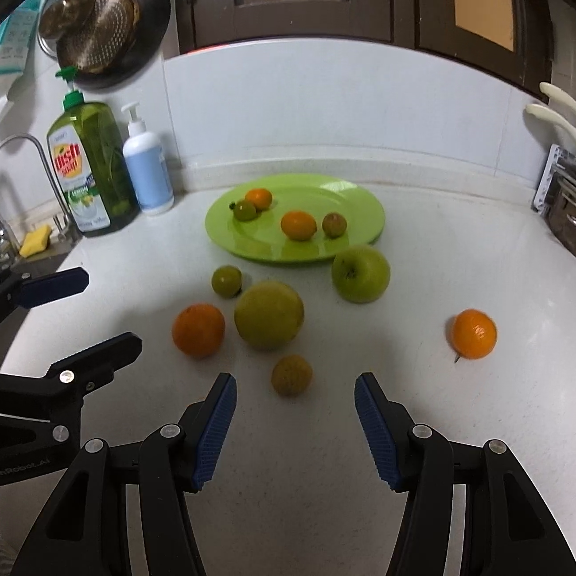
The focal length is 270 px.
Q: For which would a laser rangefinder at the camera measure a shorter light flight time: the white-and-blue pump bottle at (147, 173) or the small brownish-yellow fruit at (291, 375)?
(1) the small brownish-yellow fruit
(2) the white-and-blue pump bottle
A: 1
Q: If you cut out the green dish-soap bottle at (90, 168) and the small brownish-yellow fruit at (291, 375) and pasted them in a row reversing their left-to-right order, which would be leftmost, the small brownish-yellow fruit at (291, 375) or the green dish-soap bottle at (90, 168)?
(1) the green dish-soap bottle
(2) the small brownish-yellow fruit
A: 2
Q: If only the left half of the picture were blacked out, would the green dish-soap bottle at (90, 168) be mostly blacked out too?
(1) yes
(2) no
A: 1
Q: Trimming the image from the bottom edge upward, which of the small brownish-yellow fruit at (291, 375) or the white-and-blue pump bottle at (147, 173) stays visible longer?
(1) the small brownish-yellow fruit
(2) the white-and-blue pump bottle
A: 2
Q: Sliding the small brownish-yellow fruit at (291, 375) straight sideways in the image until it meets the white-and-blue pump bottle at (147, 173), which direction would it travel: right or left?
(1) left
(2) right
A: 1
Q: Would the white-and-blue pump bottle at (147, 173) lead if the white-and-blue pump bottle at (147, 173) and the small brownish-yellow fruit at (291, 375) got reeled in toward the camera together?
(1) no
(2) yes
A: 1
